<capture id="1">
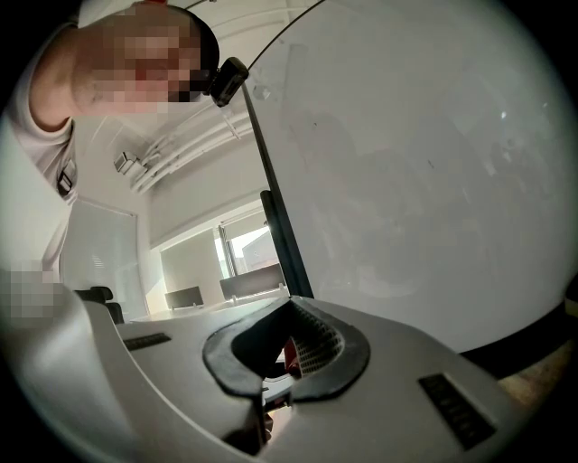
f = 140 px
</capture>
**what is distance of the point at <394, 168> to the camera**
about 117 millimeters

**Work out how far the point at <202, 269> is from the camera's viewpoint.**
about 1722 millimeters

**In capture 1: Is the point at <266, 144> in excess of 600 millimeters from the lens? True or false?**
false

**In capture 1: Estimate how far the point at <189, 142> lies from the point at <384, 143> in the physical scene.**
about 2269 millimeters

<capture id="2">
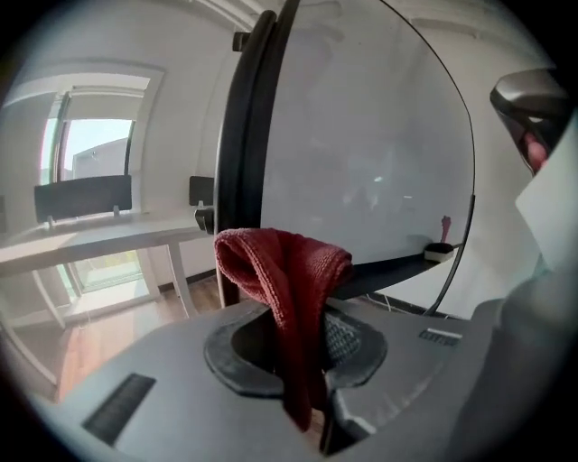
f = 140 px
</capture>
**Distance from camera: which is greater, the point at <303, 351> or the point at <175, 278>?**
the point at <175, 278>

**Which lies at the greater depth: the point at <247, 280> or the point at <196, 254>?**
the point at <196, 254>

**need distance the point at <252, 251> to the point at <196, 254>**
about 1458 millimeters

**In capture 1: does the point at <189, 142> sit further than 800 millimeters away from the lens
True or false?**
true

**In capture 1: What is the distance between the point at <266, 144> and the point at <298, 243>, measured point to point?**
about 217 millimeters

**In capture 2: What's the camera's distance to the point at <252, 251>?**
about 84 millimeters

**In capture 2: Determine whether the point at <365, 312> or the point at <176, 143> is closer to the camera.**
the point at <365, 312>

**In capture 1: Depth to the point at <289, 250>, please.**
about 222 millimeters

